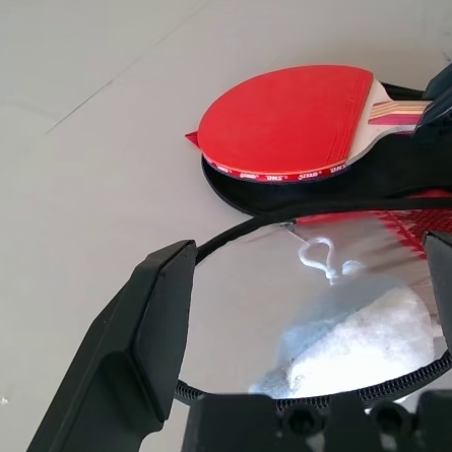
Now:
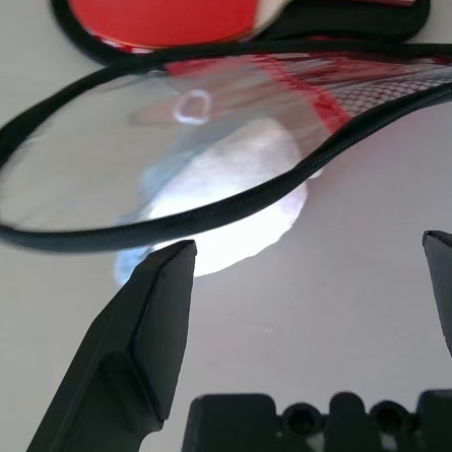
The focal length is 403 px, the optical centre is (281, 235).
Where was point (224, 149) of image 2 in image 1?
[366, 320]
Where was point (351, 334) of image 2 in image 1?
out of view
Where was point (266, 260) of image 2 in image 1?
hidden
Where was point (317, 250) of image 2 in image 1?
hidden
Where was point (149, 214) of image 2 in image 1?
[294, 378]
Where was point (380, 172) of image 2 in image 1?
out of view
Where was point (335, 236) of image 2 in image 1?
out of view
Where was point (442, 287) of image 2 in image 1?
on the gripper
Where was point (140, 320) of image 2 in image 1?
on the gripper
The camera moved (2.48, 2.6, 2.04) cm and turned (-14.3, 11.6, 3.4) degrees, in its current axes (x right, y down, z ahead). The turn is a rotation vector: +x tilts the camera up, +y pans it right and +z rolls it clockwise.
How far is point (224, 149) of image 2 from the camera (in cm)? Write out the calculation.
Same point in image 1: (366, 320)
Lens distortion: small
With the camera's turn undone = (366, 320) rotated by (14.3, -11.6, -3.4) degrees = (284, 215)
Parallax in y = 215 - 149 = 66 px
Pixels from centre = 215 - 235 = -20 px
Depth = (focal length * move down - pixels from centre * move ahead) / parallax = (403 * 2.6 - (-20) * 2.04) / 66 = (1047.8 - (-40.8)) / 66 = 1088.6 / 66 = 16.5 cm
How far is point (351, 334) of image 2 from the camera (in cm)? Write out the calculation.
Same point in image 1: out of view, so can't triangulate
Estimated depth: about 21.1 cm
